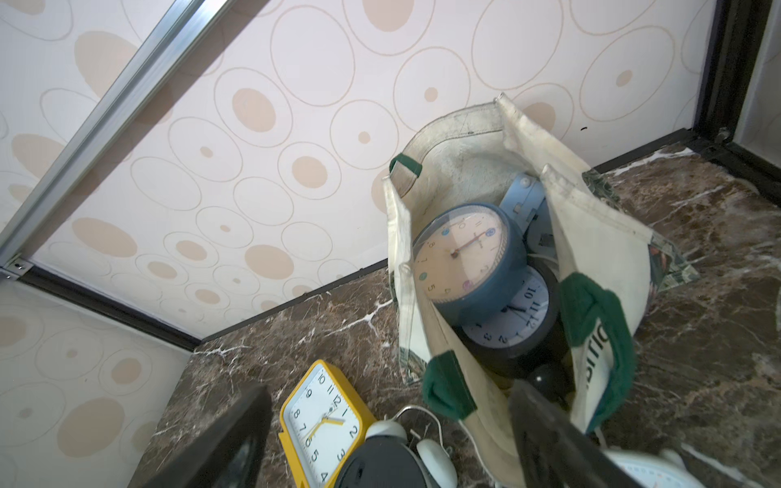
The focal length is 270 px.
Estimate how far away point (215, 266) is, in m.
0.612
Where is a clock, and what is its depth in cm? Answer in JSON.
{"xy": [467, 248], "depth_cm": 27.8}
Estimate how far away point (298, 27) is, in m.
0.322
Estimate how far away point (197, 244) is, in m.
0.565
